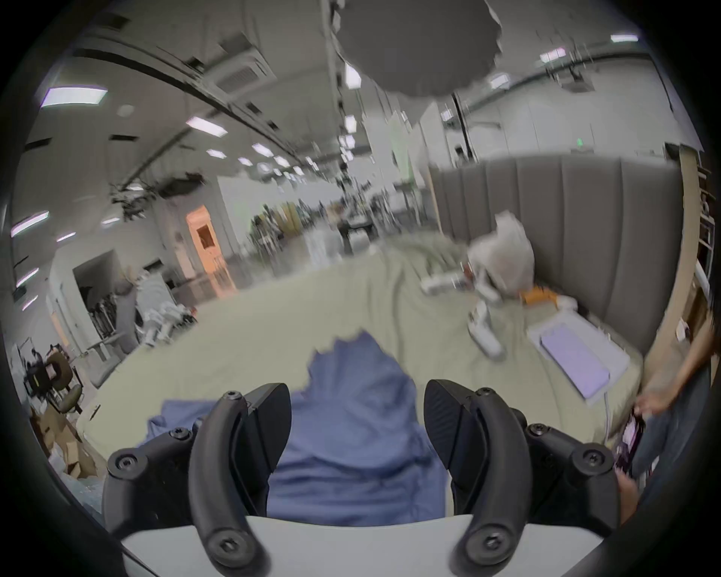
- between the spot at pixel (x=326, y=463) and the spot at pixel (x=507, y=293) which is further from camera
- The spot at pixel (x=507, y=293).
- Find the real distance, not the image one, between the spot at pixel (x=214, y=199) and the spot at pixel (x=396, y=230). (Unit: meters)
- Roughly 6.36m.
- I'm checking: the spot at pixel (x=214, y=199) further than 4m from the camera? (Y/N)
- Y.
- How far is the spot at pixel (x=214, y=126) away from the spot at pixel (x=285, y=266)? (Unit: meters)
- Roughly 3.70m.
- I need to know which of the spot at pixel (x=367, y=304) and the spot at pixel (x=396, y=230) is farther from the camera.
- The spot at pixel (x=396, y=230).
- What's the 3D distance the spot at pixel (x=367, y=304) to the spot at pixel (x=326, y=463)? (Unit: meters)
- Roughly 0.47m.
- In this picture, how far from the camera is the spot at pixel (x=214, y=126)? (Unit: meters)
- Roughly 3.01m.
